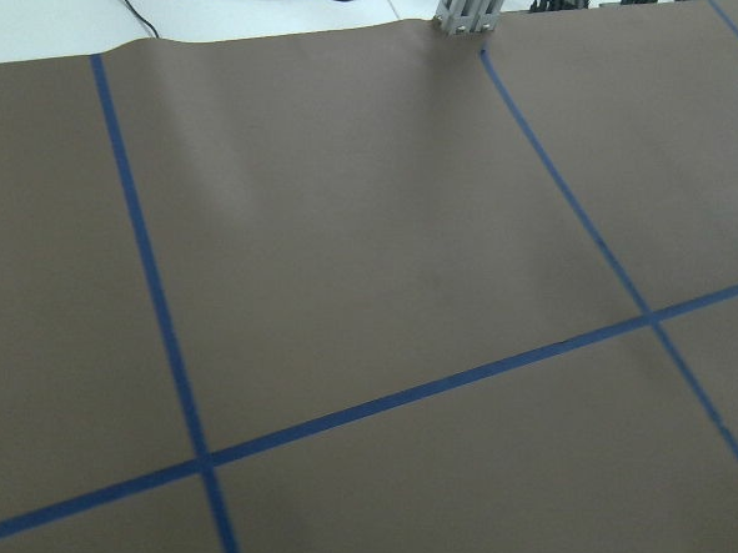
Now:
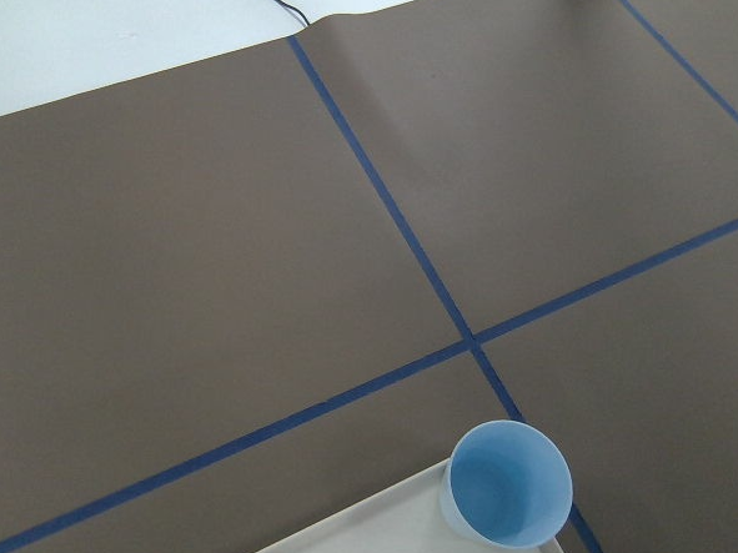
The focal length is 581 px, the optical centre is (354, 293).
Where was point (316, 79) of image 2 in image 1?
[111, 111]
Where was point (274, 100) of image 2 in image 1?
[50, 130]
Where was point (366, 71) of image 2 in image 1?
[174, 110]
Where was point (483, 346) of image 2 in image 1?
[217, 470]
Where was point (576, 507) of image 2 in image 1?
out of view
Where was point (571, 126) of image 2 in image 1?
[397, 206]
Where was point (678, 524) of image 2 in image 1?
out of view
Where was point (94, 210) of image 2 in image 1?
out of view
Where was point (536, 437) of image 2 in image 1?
out of view
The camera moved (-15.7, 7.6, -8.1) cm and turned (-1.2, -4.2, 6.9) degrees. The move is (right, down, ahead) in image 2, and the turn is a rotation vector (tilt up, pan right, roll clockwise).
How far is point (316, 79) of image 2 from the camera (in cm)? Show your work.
In image 1: (111, 111)
Lens distortion: small
With the camera's turn undone = (111, 111) rotated by (1.2, 4.2, -6.9) degrees = (138, 130)
Shift in x = 138 - 316 = -178 px
Pixels from centre = 138 - 354 = -216 px
Depth = (focal length * move right - pixels from centre * move ahead) / shift = (581 * (-15.7) - (-216) * (-8.1)) / (-178) = (-9121.7 - 1749.6) / (-178) = -10871.3 / (-178) = 61.1 cm
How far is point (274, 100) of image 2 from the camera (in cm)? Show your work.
In image 1: (50, 130)
Lens distortion: small
With the camera's turn undone = (50, 130) rotated by (1.2, 4.2, -6.9) degrees = (84, 157)
Shift in x = 84 - 274 = -190 px
Pixels from centre = 84 - 354 = -270 px
Depth = (focal length * move right - pixels from centre * move ahead) / shift = (581 * (-15.7) - (-270) * (-8.1)) / (-190) = (-9121.7 - 2187) / (-190) = -11308.7 / (-190) = 59.5 cm
